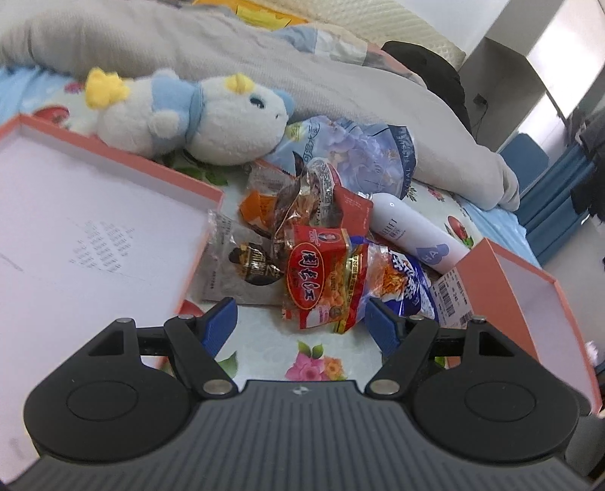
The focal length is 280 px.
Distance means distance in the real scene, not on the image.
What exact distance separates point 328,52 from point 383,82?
213mm

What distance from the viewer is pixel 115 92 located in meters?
0.21

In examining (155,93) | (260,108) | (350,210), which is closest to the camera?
(155,93)

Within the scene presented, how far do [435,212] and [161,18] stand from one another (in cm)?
67.5

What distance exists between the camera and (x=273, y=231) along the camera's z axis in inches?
9.76

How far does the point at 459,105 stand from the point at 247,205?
3.751 ft

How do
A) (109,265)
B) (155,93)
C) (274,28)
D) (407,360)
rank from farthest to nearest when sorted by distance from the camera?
(274,28) → (155,93) → (109,265) → (407,360)

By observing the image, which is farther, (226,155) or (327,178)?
(327,178)

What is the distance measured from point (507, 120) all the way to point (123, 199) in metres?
2.28

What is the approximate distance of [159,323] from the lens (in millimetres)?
190

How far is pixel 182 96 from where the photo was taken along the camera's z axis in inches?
10.09

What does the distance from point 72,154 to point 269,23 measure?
4.192ft

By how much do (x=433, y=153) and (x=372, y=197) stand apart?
31.3 centimetres

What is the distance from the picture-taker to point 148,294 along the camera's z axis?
200 millimetres

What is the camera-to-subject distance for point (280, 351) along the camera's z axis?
226 millimetres

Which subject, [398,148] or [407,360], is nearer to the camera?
[407,360]

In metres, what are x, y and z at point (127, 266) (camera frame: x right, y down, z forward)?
(-0.146, 0.026, 0.205)

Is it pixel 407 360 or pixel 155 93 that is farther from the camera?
pixel 155 93

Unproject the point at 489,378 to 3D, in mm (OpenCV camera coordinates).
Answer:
(48, 37, 54)

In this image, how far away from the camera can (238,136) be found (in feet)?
0.93

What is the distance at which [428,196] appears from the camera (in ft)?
1.89

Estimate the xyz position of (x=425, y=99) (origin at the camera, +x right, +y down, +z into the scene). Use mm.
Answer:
(382, -423, 738)

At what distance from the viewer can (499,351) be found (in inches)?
2.80
